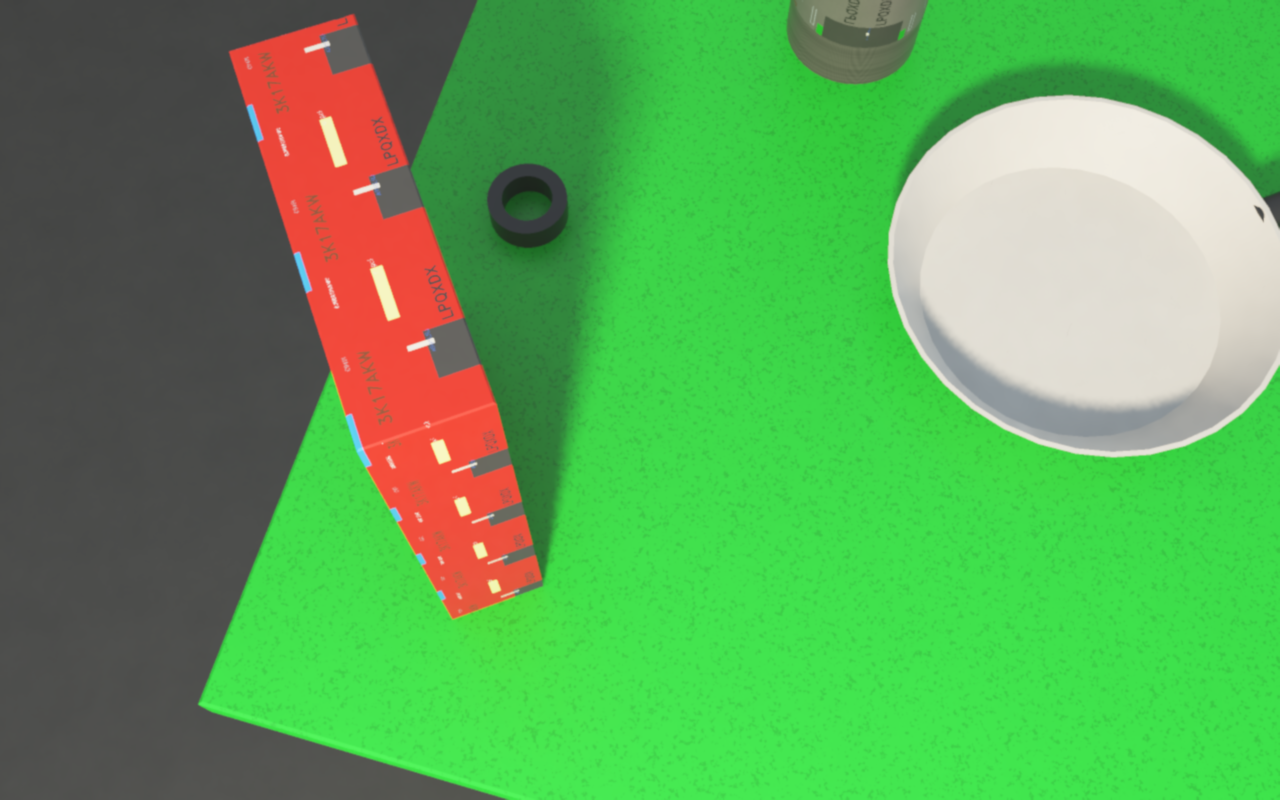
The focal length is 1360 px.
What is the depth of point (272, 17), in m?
1.991
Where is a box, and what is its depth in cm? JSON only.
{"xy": [388, 312], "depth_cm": 52.9}
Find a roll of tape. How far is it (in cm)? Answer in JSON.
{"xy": [521, 183], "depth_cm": 86.7}
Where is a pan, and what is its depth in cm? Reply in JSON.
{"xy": [1089, 275], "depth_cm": 85.2}
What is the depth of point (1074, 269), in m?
0.853
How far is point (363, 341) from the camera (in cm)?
52.4
